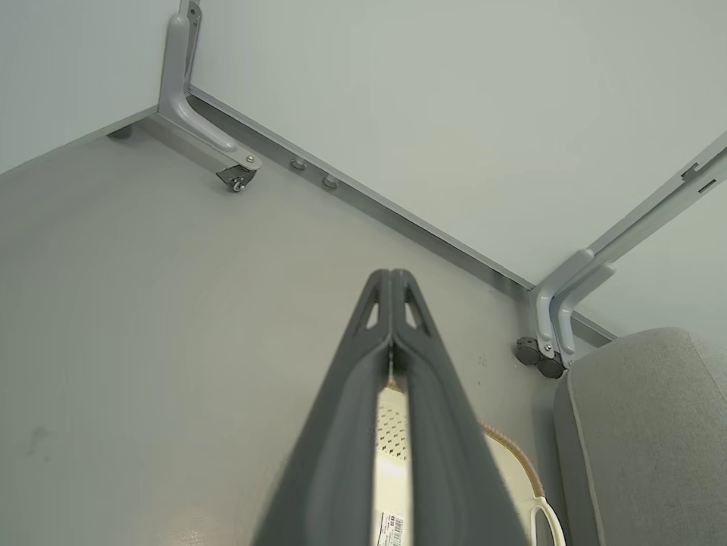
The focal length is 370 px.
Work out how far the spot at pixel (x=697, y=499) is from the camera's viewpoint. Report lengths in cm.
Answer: 41.6 centimetres
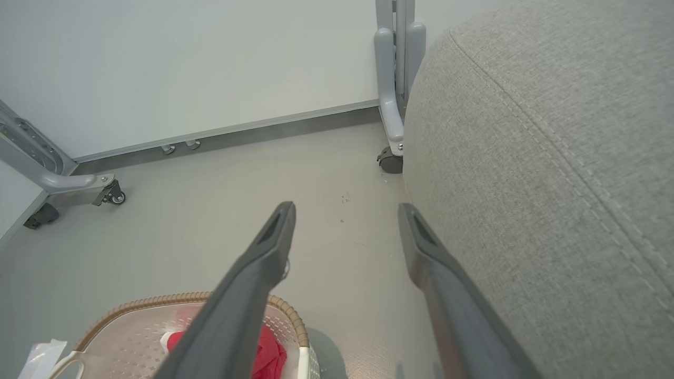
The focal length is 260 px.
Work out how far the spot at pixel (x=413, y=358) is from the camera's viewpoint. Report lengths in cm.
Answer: 35.5 centimetres
